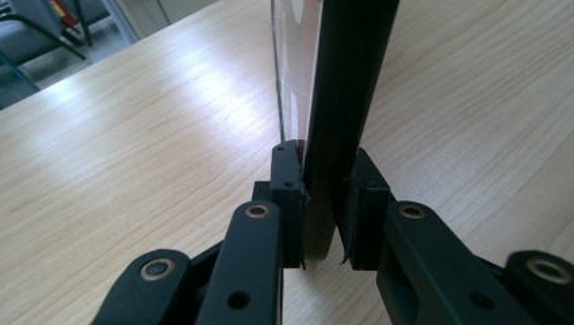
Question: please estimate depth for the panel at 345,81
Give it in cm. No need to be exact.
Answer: 7 cm

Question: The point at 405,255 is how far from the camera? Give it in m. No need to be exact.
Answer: 0.06 m

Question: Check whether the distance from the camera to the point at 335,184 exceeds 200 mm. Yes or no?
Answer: no

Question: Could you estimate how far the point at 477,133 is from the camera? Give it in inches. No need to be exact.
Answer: 6 in

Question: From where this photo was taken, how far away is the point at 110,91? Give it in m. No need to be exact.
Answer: 0.32 m

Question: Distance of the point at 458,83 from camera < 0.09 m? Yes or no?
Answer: no

